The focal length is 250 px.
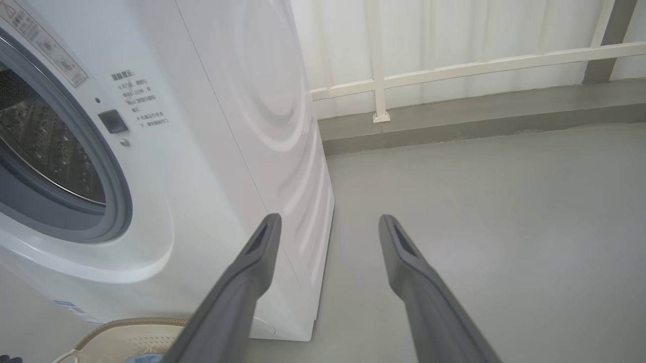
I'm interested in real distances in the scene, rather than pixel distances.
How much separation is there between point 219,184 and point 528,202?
0.761 metres

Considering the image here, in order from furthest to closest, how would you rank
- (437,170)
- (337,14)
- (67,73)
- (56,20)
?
(337,14), (437,170), (67,73), (56,20)

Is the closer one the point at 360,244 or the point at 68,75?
the point at 68,75

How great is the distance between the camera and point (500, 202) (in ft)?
2.190

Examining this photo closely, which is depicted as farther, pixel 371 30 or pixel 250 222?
pixel 371 30

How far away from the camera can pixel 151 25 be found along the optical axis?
0.174 metres

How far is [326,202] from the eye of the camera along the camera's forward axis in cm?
69.1

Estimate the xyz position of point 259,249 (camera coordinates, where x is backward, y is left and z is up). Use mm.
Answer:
(-86, 22, -17)

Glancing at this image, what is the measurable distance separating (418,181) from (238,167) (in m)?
0.687

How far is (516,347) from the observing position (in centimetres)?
40.2

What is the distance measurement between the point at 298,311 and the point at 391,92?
3.562ft

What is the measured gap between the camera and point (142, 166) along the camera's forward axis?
0.269 meters

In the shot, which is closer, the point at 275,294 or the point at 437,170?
the point at 275,294

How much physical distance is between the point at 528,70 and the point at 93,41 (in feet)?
4.630

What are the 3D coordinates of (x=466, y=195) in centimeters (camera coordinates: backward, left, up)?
(-71.8, -42.1, 1.7)

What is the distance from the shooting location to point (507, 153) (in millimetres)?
837

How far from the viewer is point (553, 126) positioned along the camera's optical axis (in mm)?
876

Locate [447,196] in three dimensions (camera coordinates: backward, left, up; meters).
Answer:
(-0.732, -0.373, 0.014)

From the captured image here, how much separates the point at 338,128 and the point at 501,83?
29.33 inches

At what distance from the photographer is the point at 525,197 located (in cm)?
65.9

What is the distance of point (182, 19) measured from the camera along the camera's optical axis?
0.201 metres

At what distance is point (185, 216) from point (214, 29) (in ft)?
0.652

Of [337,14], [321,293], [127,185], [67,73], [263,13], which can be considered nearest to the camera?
[67,73]
